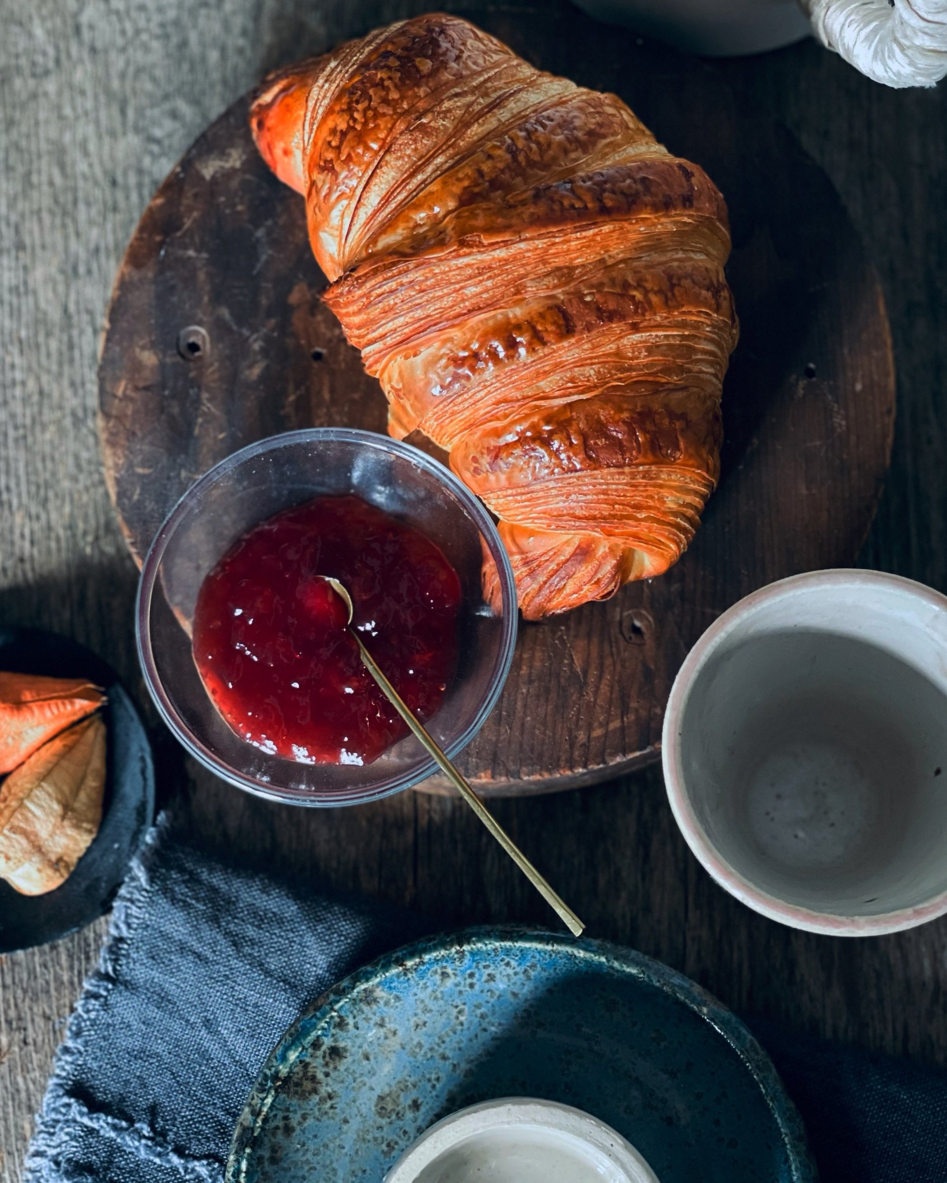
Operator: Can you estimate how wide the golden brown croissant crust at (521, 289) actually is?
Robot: roughly 8.9 centimeters
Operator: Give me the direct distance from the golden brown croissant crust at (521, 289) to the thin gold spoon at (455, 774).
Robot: ~11.1 centimeters
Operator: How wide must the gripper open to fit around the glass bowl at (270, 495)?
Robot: Roughly 9.2 centimeters.
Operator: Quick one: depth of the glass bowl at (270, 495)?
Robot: Around 40.7 centimeters.
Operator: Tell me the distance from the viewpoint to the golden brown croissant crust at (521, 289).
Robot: It's about 36.7 centimeters away.
